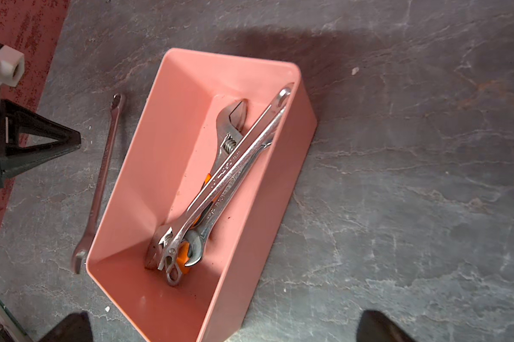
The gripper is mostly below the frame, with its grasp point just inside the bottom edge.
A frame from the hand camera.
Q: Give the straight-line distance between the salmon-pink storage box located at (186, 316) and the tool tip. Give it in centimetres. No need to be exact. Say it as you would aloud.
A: Twenty-one centimetres
